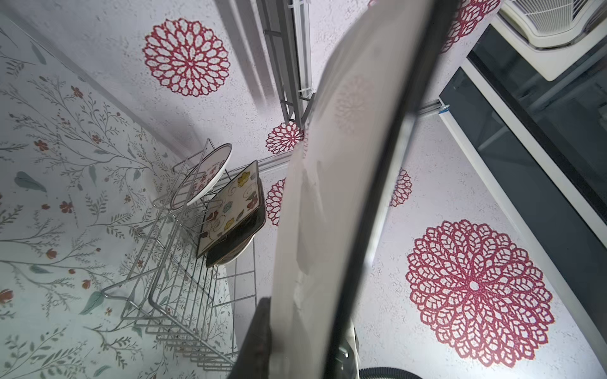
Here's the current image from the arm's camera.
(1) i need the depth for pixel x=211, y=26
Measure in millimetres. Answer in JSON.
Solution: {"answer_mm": 414}
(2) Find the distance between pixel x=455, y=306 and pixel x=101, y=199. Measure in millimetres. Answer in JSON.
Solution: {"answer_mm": 919}
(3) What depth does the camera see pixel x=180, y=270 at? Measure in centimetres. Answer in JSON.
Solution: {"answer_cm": 48.6}
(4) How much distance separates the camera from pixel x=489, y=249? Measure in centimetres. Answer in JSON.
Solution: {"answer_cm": 67.2}
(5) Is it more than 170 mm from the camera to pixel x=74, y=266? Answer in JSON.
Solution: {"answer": true}
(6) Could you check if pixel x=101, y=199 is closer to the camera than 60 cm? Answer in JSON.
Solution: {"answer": true}
